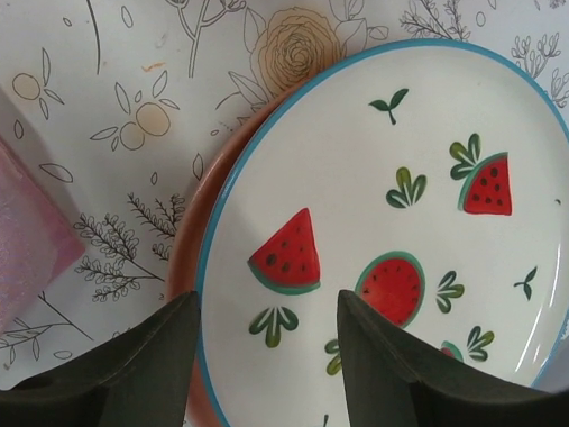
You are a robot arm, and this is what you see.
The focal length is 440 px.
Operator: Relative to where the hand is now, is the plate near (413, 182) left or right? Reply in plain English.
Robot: The answer is right.
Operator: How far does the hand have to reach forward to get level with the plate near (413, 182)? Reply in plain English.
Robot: Approximately 2.6 in.
